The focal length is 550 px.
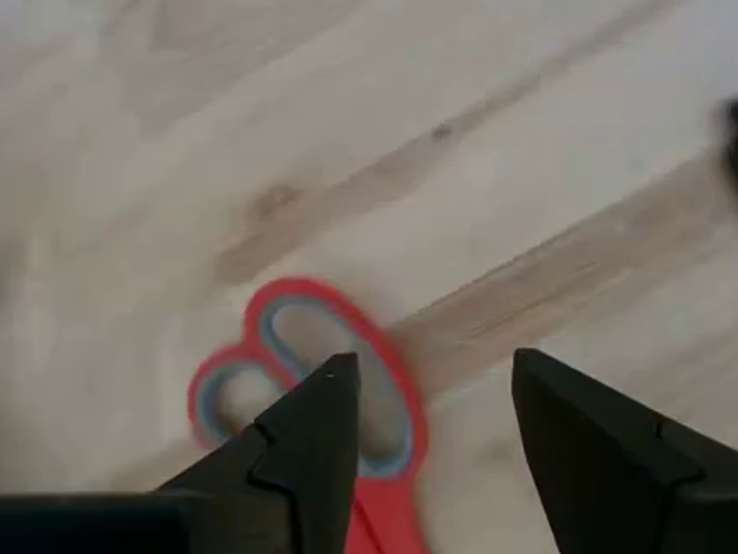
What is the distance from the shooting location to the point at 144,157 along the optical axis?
0.609 feet

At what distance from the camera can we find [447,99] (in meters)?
0.166

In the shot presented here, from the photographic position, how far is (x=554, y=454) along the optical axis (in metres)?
0.086

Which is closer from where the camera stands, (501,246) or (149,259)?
(501,246)

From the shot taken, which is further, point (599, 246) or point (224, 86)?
point (224, 86)

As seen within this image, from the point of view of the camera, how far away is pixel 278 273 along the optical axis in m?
0.178

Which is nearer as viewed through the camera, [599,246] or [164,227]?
[599,246]

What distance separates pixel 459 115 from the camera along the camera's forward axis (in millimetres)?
165

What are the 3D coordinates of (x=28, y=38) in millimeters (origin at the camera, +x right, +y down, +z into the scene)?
(-119, -83, 192)

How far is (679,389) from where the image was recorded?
0.156 meters

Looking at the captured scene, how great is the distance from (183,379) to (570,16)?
165 mm

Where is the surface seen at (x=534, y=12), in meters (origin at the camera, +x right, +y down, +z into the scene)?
(0.049, -0.078, 0.160)

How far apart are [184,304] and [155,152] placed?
0.169ft

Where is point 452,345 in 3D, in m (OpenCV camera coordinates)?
(0.025, 0.021, 0.168)

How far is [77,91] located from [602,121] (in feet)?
0.563

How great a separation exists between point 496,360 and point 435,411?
0.97 inches

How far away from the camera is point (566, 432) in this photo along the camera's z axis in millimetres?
81

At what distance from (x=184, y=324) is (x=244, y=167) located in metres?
0.055

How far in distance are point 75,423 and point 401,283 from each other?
0.124 metres

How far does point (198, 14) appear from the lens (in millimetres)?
181

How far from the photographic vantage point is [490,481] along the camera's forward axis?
167 millimetres
